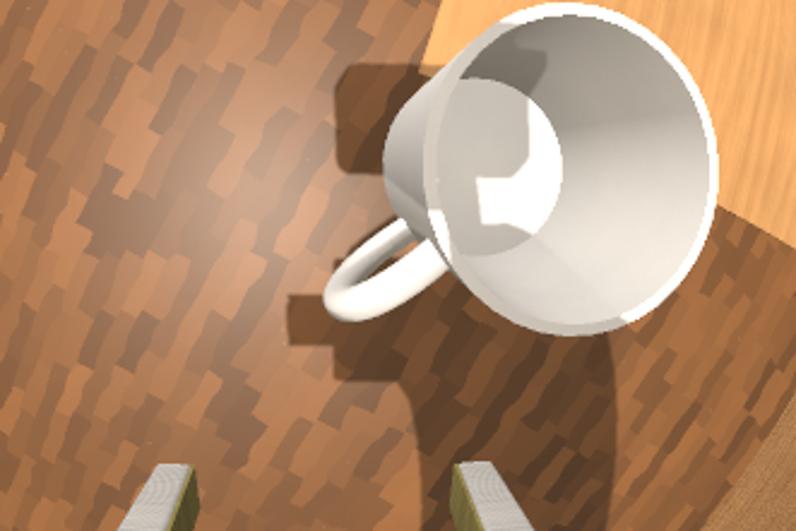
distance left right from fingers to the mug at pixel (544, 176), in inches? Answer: Right by 3.7 inches
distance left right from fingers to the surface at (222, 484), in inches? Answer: Left by 2.0 inches
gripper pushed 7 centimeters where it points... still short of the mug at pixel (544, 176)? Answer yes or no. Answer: Yes
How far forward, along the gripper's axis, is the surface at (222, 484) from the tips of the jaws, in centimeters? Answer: About 12.9 centimeters
